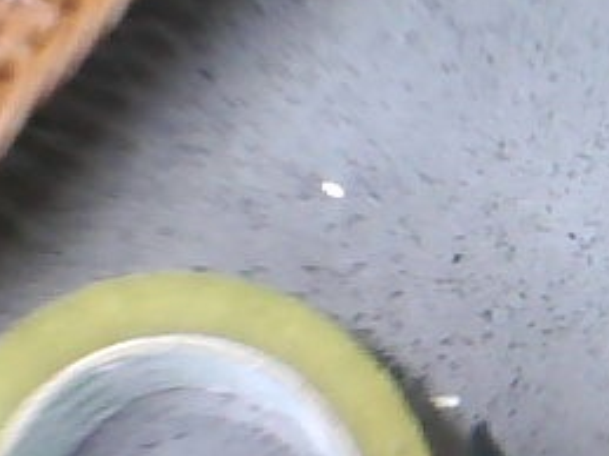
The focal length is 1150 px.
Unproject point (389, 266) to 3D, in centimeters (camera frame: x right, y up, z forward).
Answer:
(2.2, -1.0, 30.0)

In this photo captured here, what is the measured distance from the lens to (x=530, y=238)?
303 mm

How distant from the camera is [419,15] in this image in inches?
12.65

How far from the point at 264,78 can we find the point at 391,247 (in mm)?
58

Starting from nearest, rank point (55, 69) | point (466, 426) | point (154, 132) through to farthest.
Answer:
point (55, 69) < point (466, 426) < point (154, 132)

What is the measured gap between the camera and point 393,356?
0.962 ft

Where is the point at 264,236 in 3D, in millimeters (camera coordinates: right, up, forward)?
(-10, -2, 302)

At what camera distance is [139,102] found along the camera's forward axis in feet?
1.022

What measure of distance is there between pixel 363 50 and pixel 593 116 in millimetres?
63

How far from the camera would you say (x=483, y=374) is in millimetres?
292

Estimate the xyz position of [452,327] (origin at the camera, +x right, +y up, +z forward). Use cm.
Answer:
(3.7, -2.5, 29.6)

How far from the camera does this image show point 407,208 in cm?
30.5

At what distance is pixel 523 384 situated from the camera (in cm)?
29.2

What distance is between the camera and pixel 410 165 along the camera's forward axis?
1.012ft

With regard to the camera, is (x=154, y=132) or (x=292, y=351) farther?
(x=154, y=132)

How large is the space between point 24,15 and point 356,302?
0.361 ft

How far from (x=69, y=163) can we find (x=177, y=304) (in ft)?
0.252

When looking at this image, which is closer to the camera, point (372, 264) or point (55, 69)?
point (55, 69)

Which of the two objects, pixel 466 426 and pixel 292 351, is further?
pixel 466 426

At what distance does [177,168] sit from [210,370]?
6.6 centimetres

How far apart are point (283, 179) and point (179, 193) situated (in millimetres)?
28

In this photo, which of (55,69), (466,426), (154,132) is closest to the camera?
(55,69)

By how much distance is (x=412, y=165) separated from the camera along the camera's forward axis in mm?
308
